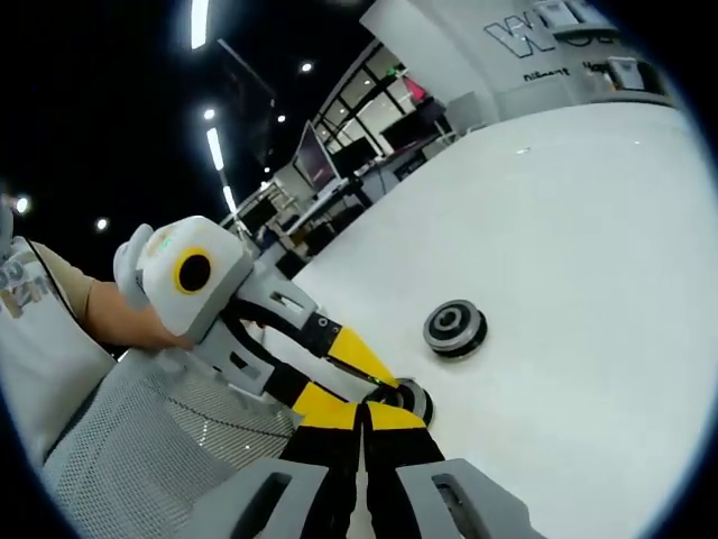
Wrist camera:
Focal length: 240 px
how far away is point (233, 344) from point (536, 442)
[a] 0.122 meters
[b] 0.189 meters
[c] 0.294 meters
[b]
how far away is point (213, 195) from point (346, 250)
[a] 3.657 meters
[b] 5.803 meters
[a]
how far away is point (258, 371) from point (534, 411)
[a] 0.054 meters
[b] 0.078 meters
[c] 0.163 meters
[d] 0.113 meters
[c]
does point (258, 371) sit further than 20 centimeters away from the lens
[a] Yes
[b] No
[b]
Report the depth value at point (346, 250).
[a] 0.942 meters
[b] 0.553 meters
[b]
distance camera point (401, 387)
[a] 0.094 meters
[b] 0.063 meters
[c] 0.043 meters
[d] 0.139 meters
[d]
